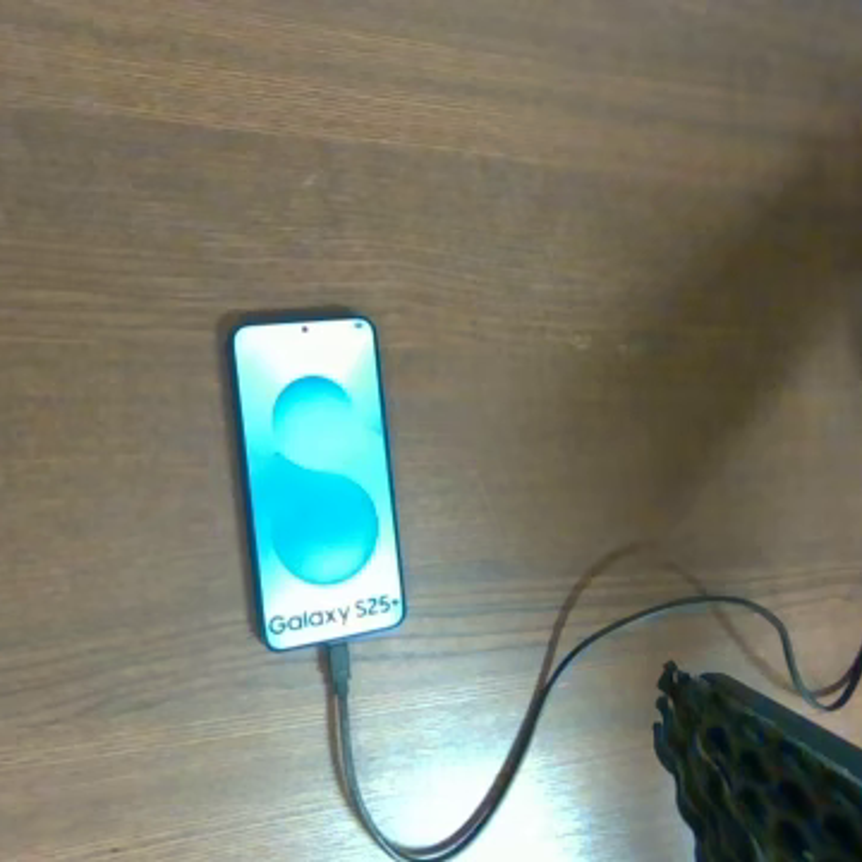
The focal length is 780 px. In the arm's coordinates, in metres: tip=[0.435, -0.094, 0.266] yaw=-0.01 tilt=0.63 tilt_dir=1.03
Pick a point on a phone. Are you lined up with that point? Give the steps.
Phone: pixel (326, 561)
Where the gripper would land if lowered vertically: (109, 547)
Offset right in the image ≈ 0.103 m
Offset up in the image ≈ -0.007 m
Image right, in the arm's axes = (cos(yaw), sin(yaw)) = (cos(-0.01), sin(-0.01)) = (1.000, -0.010)
Image up, in the arm's axes = (-sin(yaw), cos(yaw)) = (0.010, 1.000)
Move = offset right · image right + offset up · image up = 0.103 · (1.000, -0.010) + (-0.007) · (0.010, 1.000) = (0.103, -0.008) m
Target = tip + move = (0.435, -0.094) + (0.103, -0.008) = (0.538, -0.102) m
Distance to move = √(0.103² + (-0.008)²) = 0.103 m
Lined up (within 0.02 m)? 0.103 ≥ 0.02, so no
